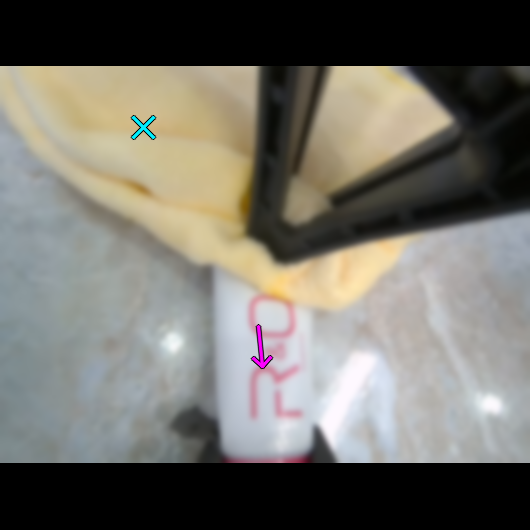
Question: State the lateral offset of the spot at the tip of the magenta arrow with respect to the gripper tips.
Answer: Best guess: 0.002 metres to the left.

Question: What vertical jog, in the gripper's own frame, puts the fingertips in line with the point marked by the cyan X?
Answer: Nudge it 0.088 metres up.

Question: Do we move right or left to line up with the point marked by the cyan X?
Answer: Going by the photo, left.

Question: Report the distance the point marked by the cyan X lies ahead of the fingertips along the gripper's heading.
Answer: Around 0.041 metres forward.

